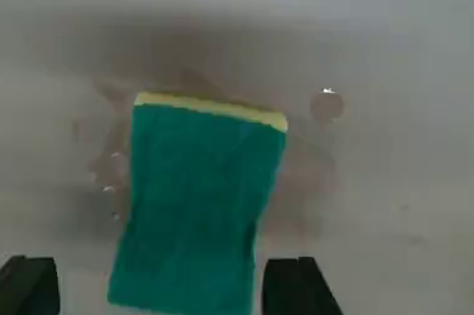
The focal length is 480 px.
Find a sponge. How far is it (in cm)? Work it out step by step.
Location: (206, 156)
Opposite edges: (132, 199), (258, 218)
Size in the image = √((258 − 132)² + (218 − 199)²) = 127 px
Actual size ≈ 5.8 cm
Distance = focal length × actual size ÷ size in the image = 480 × 5.8 ÷ 127 = 21.9 cm
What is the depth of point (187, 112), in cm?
20.7
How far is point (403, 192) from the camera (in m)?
0.242
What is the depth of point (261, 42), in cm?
22.1
